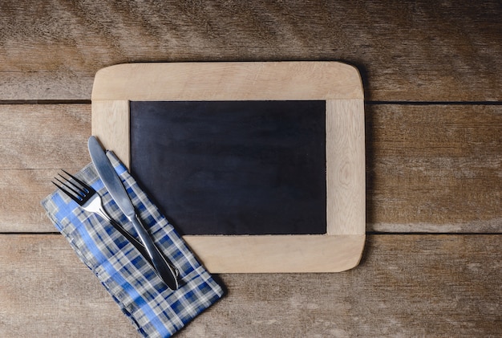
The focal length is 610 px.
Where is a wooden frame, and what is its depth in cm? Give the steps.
Position in the image: (258, 88)
Opposite edges: (121, 64), (364, 223)
Size in the image = sqrt((364 - 121)^2 + (223 - 64)^2) = 290 px
Physical size ≈ 36.4 cm
Distance from the camera = focal length * physical size / size in the image = 610 * 36.4 / 290 = 76.6 cm
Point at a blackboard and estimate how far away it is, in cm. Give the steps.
Position in the image: (238, 158)
Opposite edges: (94, 83), (363, 213)
Size in the image = sqrt((363 - 94)^2 + (213 - 83)^2) = 299 px
Physical size ≈ 37.6 cm
Distance from the camera = focal length * physical size / size in the image = 610 * 37.6 / 299 = 76.7 cm
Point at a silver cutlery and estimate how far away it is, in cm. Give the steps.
Position in the image: (131, 212)
Opposite edges: (89, 138), (176, 289)
Size in the image = sqrt((176 - 89)^2 + (289 - 138)^2) = 174 px
Physical size ≈ 21.6 cm
Distance from the camera = focal length * physical size / size in the image = 610 * 21.6 / 174 = 75.7 cm
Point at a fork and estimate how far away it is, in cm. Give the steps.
Position in the image: (97, 207)
Opposite edges: (58, 173), (177, 276)
Size in the image = sqrt((177 - 58)^2 + (276 - 173)^2) = 157 px
Physical size ≈ 19.5 cm
Distance from the camera = focal length * physical size / size in the image = 610 * 19.5 / 157 = 75.8 cm
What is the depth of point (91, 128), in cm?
77.3
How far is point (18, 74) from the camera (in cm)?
78.6
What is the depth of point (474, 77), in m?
0.79
